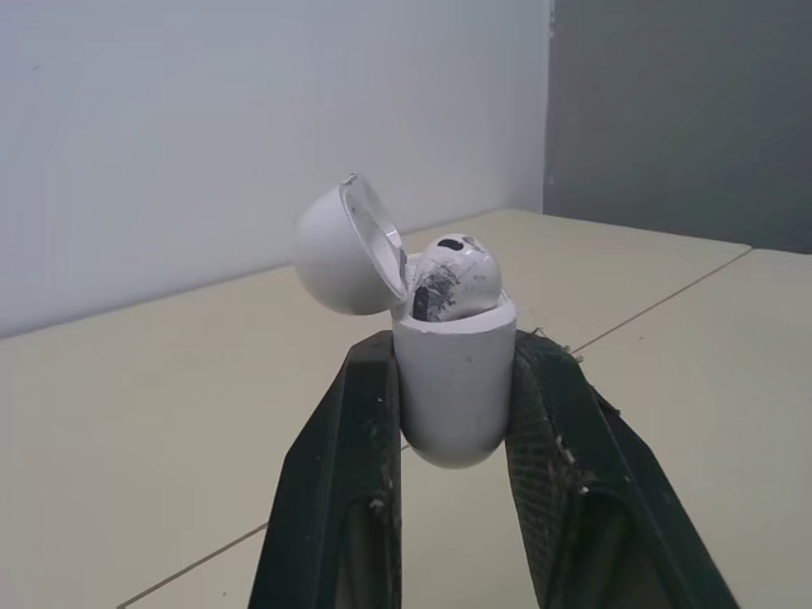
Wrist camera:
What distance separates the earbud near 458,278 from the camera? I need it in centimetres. 7.6 centimetres
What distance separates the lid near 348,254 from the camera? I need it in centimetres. 6.9 centimetres
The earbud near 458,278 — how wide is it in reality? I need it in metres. 0.013 metres
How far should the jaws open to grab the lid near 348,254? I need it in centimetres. 1.7 centimetres
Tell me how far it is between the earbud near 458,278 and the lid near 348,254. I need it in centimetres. 1.7 centimetres
